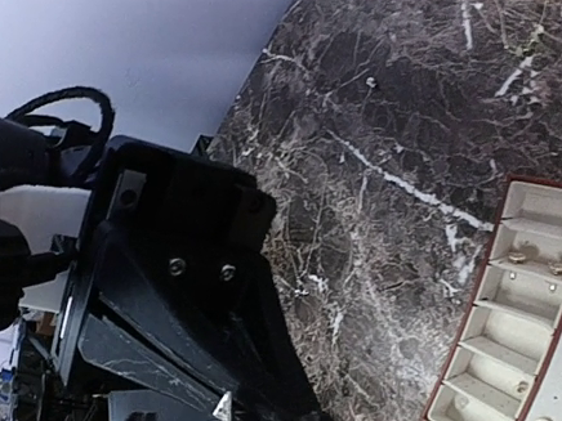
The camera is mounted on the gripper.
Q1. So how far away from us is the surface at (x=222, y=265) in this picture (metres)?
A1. 0.156 metres

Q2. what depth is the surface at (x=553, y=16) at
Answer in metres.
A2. 0.252 metres

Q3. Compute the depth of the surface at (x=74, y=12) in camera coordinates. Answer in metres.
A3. 0.552 metres

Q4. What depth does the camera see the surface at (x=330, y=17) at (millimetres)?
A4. 503 millimetres

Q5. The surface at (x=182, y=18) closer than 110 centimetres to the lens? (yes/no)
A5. yes

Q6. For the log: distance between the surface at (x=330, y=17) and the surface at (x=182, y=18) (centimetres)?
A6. 24.1 centimetres

